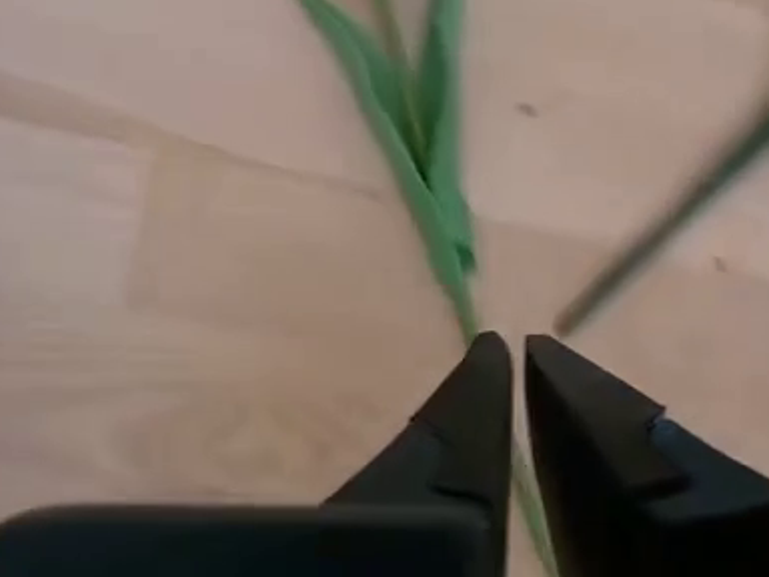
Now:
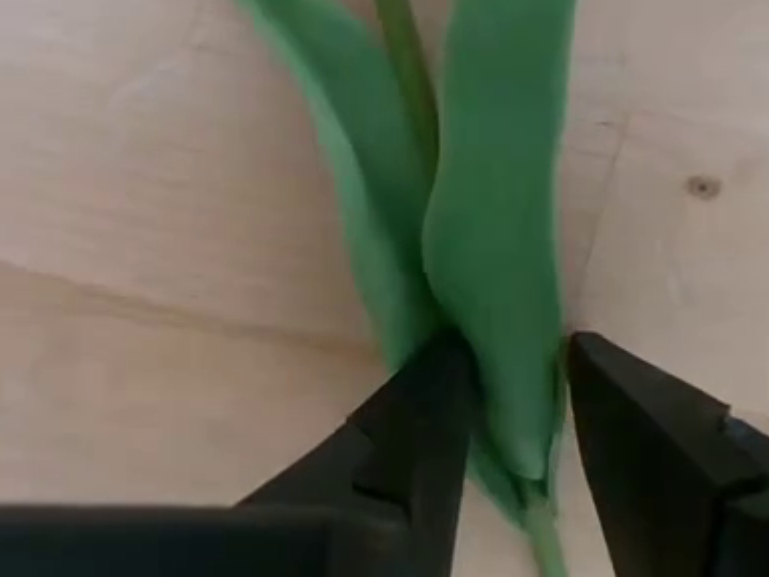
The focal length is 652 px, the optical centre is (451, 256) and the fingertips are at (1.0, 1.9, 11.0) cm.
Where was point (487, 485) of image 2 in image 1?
[427, 249]
